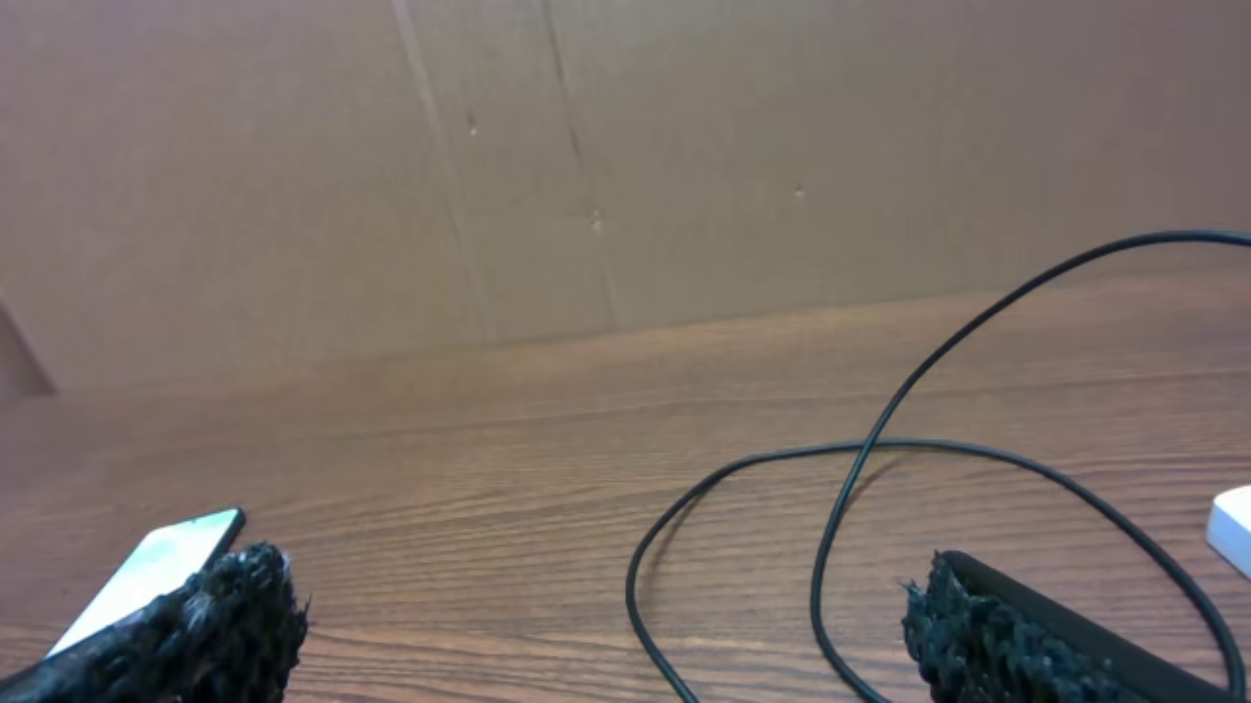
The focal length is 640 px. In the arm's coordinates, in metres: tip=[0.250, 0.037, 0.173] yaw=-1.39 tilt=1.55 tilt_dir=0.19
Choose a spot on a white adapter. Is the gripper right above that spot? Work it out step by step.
White adapter: at (1232, 506)
Going straight down, the gripper lands: below the picture
Gap right in the picture ≈ 0.242 m
Gap up in the picture ≈ 0.153 m
Picture right, in the arm's axes = (cos(yaw), sin(yaw)) = (cos(-1.39), sin(-1.39)) = (0.180, -0.984)
Picture up, in the arm's axes = (-sin(yaw), cos(yaw)) = (0.984, 0.180)
Move = gap right * picture right + gap up * picture up = 0.242 * (0.180, -0.984) + 0.153 * (0.984, 0.180) = (0.194, -0.211) m
Goal = tip + move = (0.250, 0.037) + (0.194, -0.211) = (0.444, -0.174) m
Distance to move = sqrt(0.194^2 + (-0.211)^2) = 0.287 m
Lined up (within 0.02 m)? 0.287 >= 0.02, so no
